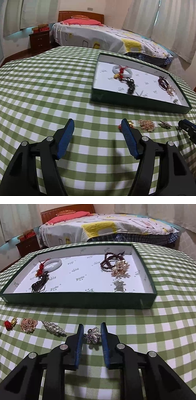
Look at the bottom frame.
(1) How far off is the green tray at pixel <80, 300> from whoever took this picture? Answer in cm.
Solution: Maybe 15.1 centimetres.
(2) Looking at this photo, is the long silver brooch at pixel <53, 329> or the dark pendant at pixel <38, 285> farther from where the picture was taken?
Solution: The dark pendant is farther.
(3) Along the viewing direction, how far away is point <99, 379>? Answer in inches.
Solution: Close to 3.8 inches.
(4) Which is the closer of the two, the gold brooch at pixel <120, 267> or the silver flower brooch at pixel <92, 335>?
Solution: Closer: the silver flower brooch
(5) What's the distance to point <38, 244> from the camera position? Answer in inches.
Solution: Estimated at 64.2 inches.
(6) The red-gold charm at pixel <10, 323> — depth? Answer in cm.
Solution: 14.4 centimetres from the camera.
